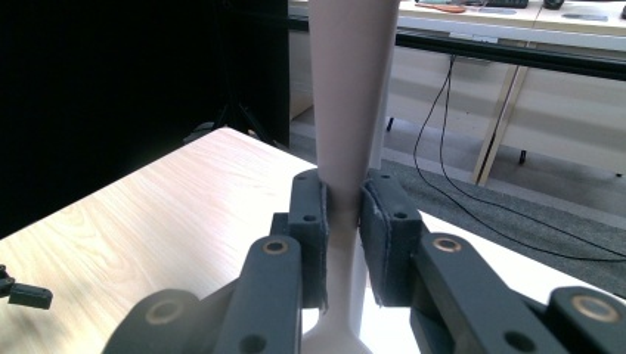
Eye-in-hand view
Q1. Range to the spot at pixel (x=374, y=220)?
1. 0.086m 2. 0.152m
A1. 1

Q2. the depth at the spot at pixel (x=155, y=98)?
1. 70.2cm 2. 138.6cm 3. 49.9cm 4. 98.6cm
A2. 2

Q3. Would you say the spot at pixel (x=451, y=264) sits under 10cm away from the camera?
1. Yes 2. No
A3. 1

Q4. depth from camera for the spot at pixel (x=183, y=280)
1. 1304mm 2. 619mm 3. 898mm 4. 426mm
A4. 4

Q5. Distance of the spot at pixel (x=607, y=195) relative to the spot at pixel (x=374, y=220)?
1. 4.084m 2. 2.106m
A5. 2

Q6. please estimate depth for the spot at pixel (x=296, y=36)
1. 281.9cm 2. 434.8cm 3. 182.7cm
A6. 3

